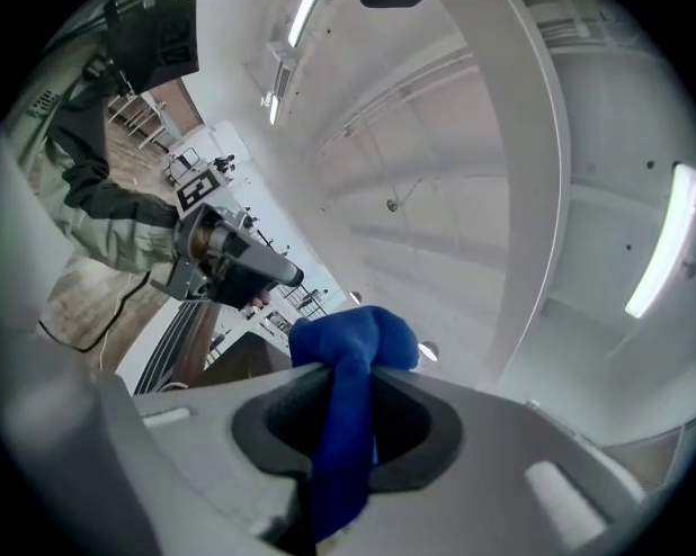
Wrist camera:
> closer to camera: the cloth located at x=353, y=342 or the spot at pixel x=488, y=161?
The cloth located at x=353, y=342
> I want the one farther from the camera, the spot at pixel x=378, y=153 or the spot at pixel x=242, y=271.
The spot at pixel x=378, y=153
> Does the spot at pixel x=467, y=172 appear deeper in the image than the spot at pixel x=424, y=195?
No
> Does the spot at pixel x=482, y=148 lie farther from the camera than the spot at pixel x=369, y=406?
Yes
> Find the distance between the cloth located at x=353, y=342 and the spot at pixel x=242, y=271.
Around 0.14 metres
